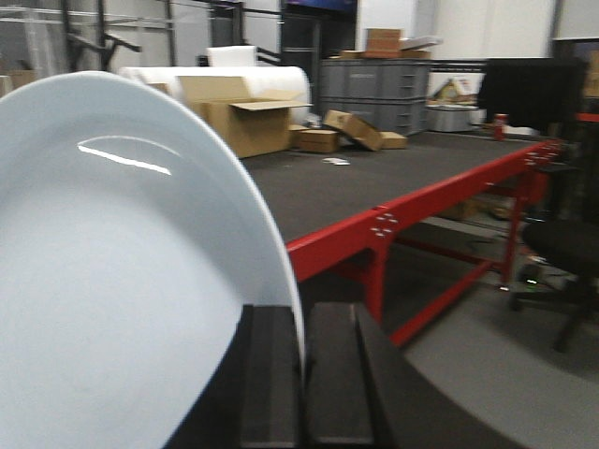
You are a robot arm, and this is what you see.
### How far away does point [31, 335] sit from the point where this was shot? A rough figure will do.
0.17 m.

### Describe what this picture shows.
A smooth white rounded object fills the left foreground, with a dark-topped, red-framed work surface, cardboard boxes and a black chair in a workshop-like room behind it.

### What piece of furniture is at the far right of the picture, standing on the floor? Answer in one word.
Chair

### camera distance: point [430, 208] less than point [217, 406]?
No.

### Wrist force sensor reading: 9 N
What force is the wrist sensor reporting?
The wrist sensor is reporting a force of 9 N.

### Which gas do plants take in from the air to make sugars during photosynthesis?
Plants take in carbon dioxide to make sugars during photosynthesis.

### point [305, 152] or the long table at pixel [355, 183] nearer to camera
The long table at pixel [355, 183].

